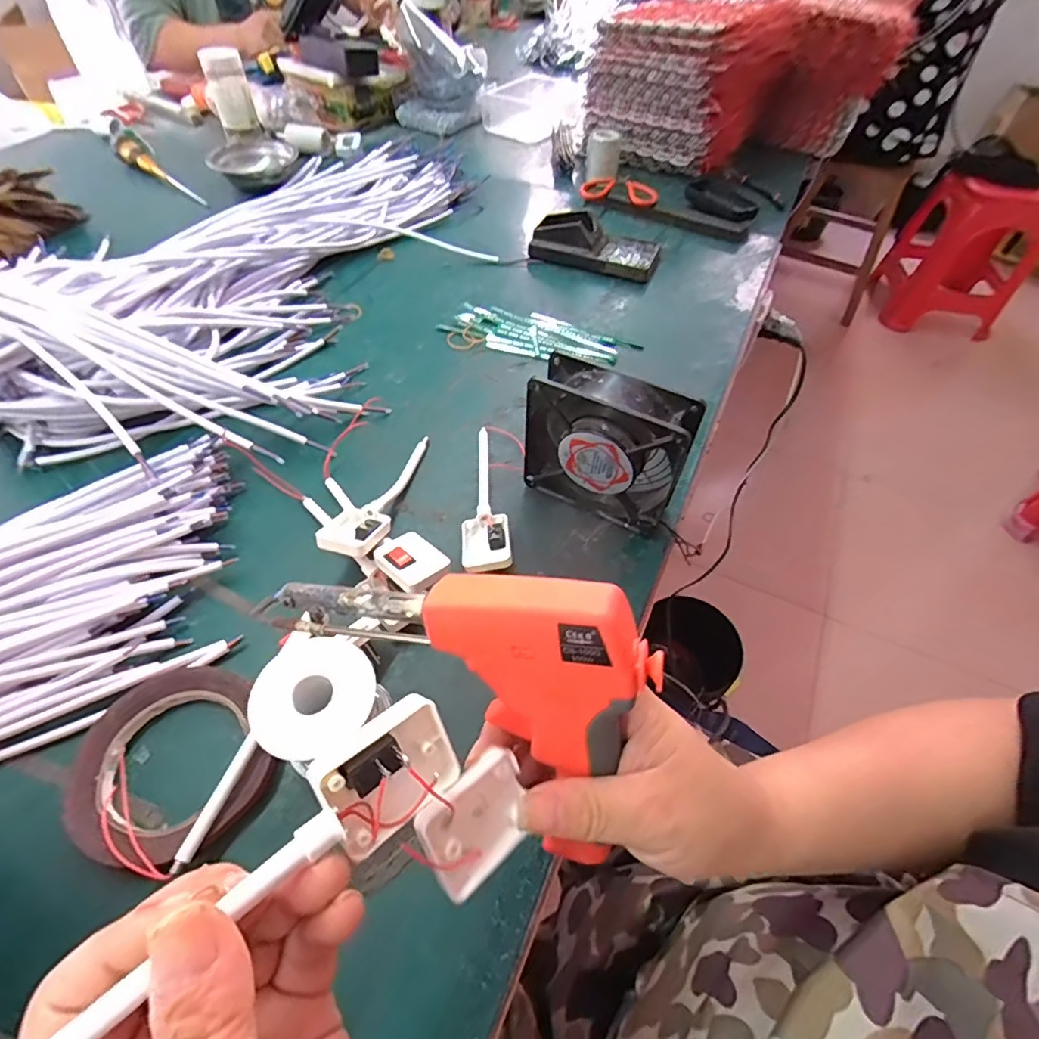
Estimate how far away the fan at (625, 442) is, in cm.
42.0
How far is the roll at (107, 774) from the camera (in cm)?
32.0
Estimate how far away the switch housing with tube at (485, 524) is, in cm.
45.0
